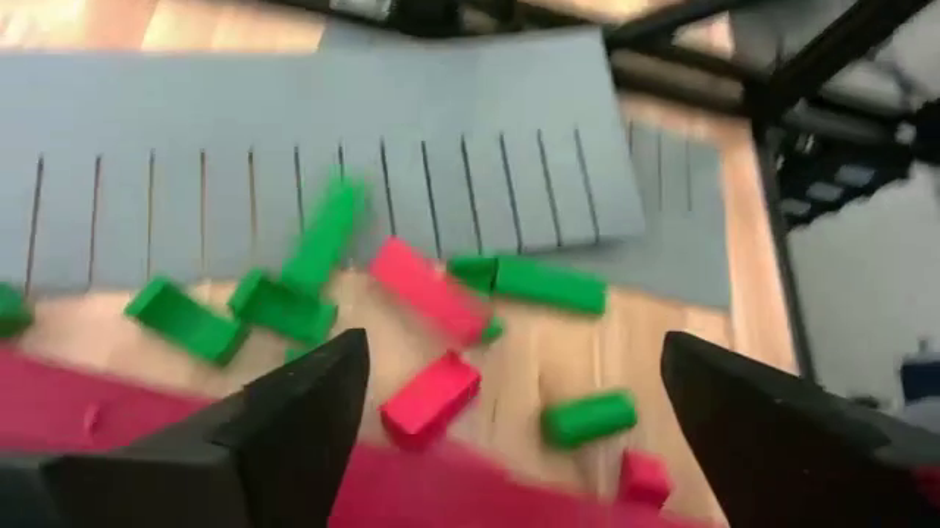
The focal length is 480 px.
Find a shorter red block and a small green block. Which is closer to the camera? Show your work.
Shorter red block: at (422, 408), depth ~ 29.4 cm
Small green block: at (533, 280), depth ~ 36.0 cm
Comparison: 29.4 < 36.0
Closer: shorter red block
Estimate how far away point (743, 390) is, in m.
0.077
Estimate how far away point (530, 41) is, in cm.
40.6
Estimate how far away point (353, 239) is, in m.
0.350
